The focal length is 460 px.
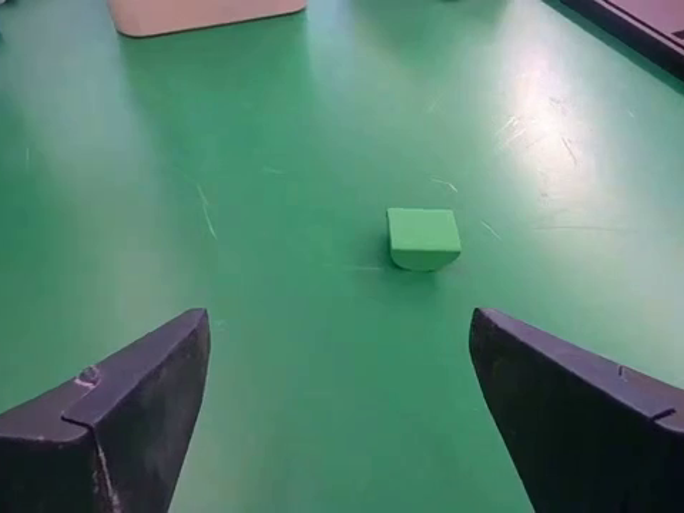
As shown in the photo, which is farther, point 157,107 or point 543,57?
point 543,57

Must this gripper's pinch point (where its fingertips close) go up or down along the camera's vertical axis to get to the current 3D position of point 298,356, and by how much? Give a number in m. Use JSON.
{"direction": "down", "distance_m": 0.033}

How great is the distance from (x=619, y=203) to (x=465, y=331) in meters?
0.159

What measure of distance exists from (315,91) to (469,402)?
25.8 cm

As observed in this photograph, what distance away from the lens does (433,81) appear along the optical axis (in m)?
0.389

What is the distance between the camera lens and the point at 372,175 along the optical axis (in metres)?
0.316

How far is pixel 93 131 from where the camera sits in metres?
0.318

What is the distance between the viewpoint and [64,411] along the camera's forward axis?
0.190 feet

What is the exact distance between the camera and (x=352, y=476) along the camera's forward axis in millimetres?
204

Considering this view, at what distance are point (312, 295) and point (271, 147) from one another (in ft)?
0.407

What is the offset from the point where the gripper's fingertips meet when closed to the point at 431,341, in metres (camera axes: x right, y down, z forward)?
(0.044, 0.026, 0.138)

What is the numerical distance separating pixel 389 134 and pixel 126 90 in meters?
0.208

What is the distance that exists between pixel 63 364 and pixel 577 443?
227 millimetres

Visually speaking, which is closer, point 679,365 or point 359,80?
point 679,365

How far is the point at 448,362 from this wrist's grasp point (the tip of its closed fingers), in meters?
0.146

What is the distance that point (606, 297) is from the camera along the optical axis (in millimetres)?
276

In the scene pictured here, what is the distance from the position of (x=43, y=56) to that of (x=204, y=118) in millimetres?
165

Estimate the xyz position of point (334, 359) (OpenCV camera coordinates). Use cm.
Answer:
(-0.4, 5.2, 23.6)

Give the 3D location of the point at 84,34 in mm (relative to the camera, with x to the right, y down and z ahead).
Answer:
(-228, -197, 391)

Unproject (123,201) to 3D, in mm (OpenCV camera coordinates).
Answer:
(-139, -35, 283)

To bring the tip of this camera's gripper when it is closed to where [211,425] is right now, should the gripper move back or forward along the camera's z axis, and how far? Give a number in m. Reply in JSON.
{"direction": "forward", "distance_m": 0.100}

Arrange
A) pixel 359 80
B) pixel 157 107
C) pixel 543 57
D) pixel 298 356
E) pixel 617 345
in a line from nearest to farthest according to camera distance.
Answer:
pixel 298 356 < pixel 617 345 < pixel 157 107 < pixel 359 80 < pixel 543 57

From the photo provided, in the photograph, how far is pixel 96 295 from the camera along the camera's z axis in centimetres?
24.2

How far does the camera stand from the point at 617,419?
0.068 metres

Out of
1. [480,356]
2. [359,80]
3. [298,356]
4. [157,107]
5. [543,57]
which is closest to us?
[480,356]

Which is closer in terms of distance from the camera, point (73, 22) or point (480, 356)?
point (480, 356)

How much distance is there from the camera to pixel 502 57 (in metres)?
0.420
